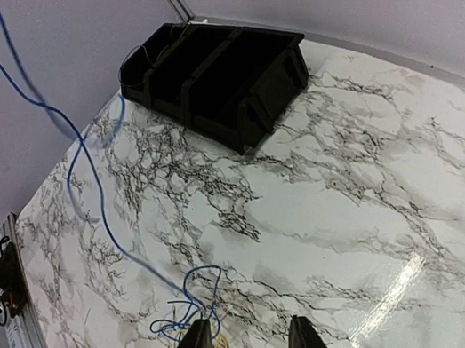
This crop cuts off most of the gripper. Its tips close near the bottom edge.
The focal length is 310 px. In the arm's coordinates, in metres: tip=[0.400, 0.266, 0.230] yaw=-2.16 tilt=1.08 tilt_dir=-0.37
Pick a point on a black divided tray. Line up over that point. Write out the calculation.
Black divided tray: pixel (224, 81)
Going straight down, the gripper lands at: (332, 343)
Offset right in the image ≈ -0.106 m
Offset up in the image ≈ 0.372 m
Image right, in the arm's axes = (cos(yaw), sin(yaw)) = (cos(-2.16), sin(-2.16)) = (-0.556, -0.831)
Image up, in the arm's axes = (-sin(yaw), cos(yaw)) = (0.831, -0.556)
Move = offset right * image right + offset up * image up = -0.106 * (-0.556, -0.831) + 0.372 * (0.831, -0.556) = (0.368, -0.119) m
Goal = tip + move = (0.400, 0.266) + (0.368, -0.119) = (0.768, 0.147) m
Length of the move = sqrt(0.368^2 + (-0.119)^2) = 0.387 m
Already lined up (within 0.02 m)? 0.387 >= 0.02, so no
